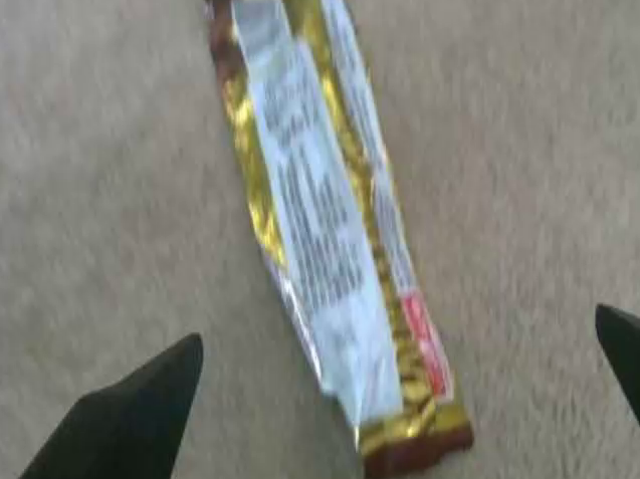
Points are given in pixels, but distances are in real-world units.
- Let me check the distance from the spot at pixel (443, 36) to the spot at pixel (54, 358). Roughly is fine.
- About 21 cm apart.
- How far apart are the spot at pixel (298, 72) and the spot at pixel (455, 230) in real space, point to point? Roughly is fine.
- Roughly 9 cm in a straight line.
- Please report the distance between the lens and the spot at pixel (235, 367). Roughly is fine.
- 19 cm, roughly.
